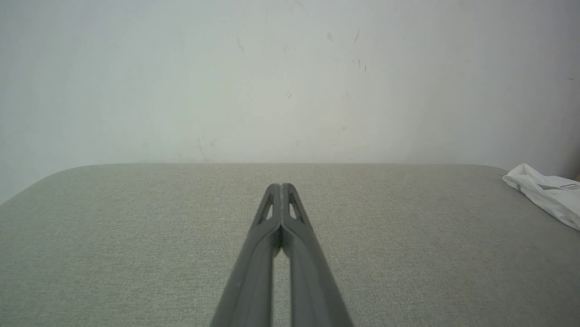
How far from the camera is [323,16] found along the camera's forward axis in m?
0.474

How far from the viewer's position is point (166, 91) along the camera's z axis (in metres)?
0.523

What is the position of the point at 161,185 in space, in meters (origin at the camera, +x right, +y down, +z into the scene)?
(-0.214, 0.047, 0.368)

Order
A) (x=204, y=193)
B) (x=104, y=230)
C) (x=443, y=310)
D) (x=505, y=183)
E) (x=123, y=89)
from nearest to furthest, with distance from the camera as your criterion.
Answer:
(x=443, y=310)
(x=104, y=230)
(x=204, y=193)
(x=505, y=183)
(x=123, y=89)

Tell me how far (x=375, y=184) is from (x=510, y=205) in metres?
0.218

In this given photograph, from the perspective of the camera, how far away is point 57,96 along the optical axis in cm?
49.8

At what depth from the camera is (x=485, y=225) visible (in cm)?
30.3

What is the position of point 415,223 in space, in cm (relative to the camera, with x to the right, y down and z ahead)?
(17.3, 9.0, 30.2)

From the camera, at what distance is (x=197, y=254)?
0.806ft

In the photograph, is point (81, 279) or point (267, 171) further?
point (267, 171)

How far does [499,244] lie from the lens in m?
0.274

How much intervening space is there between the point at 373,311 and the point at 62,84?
29.00 inches

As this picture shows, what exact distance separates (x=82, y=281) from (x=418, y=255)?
1.179 feet

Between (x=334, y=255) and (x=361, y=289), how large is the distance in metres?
0.044

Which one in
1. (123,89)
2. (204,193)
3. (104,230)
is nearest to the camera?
(104,230)

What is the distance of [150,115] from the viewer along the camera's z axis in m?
0.546

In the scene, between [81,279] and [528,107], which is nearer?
[81,279]

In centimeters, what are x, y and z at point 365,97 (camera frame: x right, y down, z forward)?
(19.8, -15.5, 57.5)

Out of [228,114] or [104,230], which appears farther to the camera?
[228,114]

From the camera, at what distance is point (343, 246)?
262 millimetres

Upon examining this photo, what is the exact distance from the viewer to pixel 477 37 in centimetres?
52.8

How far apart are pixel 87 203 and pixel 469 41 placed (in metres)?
0.853

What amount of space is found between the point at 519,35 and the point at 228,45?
732 mm
